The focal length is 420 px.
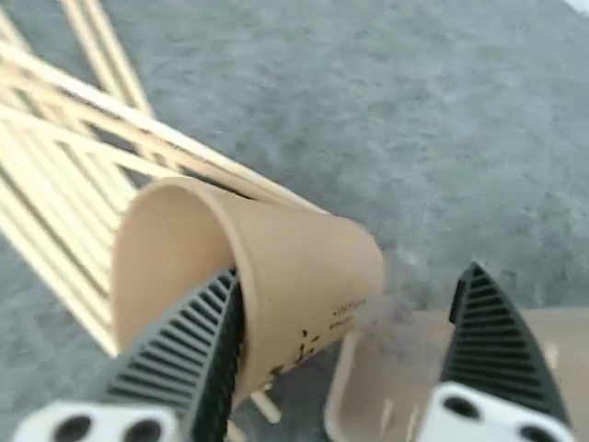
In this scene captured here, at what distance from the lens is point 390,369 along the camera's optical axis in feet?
0.629

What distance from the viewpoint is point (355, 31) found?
23.6 centimetres

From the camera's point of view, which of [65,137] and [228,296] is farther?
[65,137]

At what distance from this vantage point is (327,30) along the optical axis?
0.763ft

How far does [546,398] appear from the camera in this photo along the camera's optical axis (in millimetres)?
79

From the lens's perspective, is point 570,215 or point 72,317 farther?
point 570,215

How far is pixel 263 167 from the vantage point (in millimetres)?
211

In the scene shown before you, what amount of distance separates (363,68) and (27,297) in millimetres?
198

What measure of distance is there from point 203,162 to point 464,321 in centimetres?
13.4

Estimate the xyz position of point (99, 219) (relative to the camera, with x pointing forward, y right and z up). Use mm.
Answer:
(178, -80, -1)

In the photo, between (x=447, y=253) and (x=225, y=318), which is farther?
(x=447, y=253)

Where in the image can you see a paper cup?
[276,267]

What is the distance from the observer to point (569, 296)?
0.251m

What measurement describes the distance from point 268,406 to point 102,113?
148 mm

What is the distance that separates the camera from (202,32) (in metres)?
0.214

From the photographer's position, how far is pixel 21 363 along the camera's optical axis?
15.9 cm

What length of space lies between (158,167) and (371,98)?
0.123 metres

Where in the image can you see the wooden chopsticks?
[64, 139]

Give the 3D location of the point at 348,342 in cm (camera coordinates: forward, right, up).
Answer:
(19.2, 2.8, -5.7)
